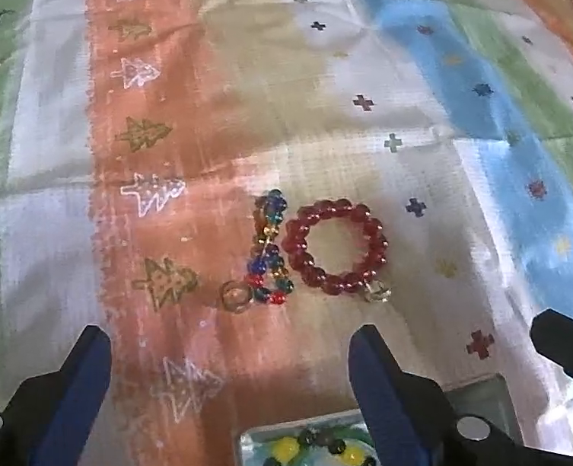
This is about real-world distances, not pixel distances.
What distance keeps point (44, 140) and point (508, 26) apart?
59.0cm

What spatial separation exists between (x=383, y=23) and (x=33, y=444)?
510 mm

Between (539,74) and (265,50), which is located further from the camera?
(539,74)

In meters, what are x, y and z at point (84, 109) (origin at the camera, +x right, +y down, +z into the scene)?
(-0.159, -0.099, 0.338)

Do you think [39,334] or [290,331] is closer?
[39,334]

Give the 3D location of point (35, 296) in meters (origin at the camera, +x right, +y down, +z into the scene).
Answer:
(-0.150, 0.040, 0.250)

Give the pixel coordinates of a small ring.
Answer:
[233,295]

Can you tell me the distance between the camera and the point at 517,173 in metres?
0.390

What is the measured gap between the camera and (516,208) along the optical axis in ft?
1.210

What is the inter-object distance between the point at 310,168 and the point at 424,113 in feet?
0.452

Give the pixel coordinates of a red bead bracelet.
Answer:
(338, 246)

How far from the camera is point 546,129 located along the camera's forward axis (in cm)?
43.7

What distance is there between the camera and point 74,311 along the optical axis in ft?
0.827

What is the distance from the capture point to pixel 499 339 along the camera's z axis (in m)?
0.291

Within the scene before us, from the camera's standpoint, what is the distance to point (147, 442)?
0.223 metres

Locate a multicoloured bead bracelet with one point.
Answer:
[268, 250]

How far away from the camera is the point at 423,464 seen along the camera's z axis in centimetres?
7.1

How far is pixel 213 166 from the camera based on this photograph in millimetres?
324

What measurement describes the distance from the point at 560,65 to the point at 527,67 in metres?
0.081

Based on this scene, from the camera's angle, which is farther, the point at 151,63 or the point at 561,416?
the point at 151,63
